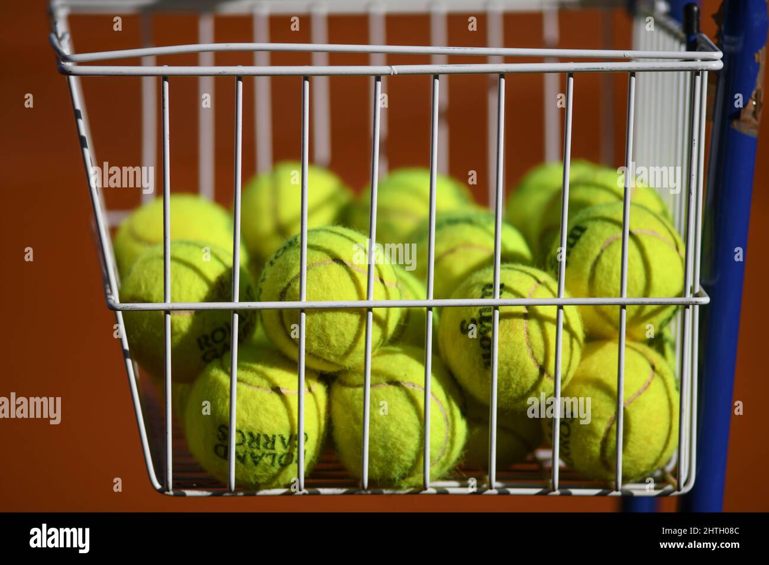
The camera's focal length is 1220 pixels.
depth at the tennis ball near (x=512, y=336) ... 567 millimeters.
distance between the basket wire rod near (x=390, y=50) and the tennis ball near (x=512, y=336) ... 144 millimeters.
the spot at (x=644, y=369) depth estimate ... 585 millimeters.
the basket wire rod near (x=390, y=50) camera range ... 522 millimeters.
